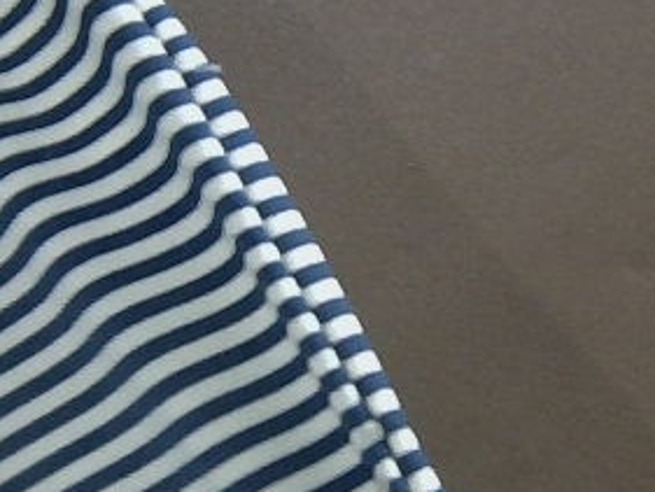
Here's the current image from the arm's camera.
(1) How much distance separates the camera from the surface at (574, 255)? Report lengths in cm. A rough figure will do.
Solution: 18
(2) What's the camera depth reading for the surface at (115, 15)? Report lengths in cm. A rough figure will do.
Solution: 19
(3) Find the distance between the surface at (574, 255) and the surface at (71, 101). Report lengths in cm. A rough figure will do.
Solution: 9
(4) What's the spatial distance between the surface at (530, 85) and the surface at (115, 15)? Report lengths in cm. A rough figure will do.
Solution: 7
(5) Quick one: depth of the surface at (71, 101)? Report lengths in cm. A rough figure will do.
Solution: 19
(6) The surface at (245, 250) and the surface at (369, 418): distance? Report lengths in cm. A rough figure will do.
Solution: 3
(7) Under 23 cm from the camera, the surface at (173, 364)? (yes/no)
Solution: Yes.
